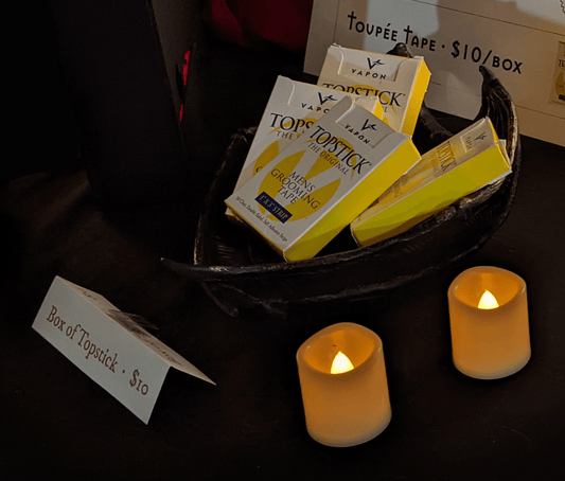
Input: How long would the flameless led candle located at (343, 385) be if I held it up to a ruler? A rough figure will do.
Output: Approximately 0.06 m.
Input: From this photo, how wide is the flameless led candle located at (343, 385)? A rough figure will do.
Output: Approximately 0.04 m.
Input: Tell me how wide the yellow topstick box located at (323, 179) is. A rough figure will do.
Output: Approximately 0.05 m.
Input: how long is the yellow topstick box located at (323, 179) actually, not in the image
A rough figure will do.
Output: Approximately 0.08 m.
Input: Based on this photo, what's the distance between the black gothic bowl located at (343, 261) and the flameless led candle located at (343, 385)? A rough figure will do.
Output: Approximately 0.06 m.
